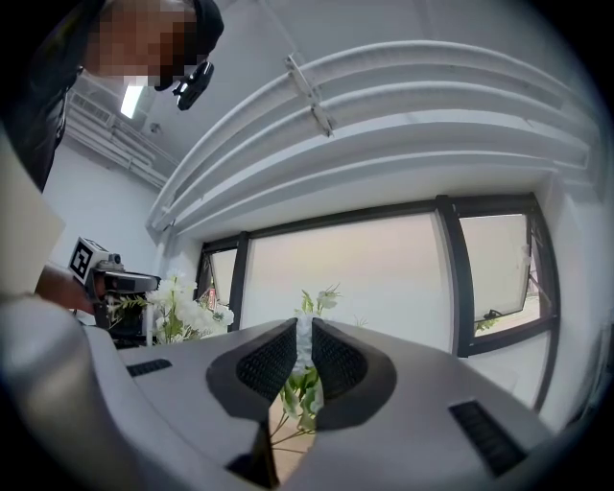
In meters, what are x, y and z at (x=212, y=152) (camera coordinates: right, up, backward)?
(-0.587, 0.596, -0.713)

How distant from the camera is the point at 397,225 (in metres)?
0.849

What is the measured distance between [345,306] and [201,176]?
1401mm

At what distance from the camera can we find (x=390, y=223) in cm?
87.2

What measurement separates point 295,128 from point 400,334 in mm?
1246

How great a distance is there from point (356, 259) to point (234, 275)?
42.71 inches

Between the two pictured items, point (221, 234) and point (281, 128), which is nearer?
point (281, 128)

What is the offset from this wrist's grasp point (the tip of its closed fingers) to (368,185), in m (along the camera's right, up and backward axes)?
(0.333, 0.390, -0.598)

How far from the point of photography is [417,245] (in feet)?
2.509

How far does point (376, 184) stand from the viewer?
0.691 meters

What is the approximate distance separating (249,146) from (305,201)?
1.544ft

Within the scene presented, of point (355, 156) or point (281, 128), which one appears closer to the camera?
point (281, 128)

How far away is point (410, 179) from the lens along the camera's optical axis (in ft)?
2.032

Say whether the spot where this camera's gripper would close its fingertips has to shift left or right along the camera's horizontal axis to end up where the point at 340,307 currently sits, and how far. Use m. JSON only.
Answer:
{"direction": "right", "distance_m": 0.217}

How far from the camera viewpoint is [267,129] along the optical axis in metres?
0.635

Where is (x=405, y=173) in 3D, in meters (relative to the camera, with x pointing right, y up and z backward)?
(0.480, 0.372, -0.588)

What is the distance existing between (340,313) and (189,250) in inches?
75.55

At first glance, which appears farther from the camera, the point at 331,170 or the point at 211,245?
the point at 211,245

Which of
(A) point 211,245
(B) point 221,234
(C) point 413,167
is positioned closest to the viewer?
(C) point 413,167

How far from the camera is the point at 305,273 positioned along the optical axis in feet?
3.477

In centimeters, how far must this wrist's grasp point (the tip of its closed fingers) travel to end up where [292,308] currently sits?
101.0

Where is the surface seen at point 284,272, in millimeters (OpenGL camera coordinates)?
(-182, -192, -1145)

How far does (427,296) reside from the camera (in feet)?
2.201

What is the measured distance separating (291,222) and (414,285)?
965 mm

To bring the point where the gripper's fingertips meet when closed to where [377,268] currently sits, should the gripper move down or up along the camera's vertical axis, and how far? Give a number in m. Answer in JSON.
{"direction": "down", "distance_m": 0.072}

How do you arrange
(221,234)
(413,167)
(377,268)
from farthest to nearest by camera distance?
(221,234)
(377,268)
(413,167)

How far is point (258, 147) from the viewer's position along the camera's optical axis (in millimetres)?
706
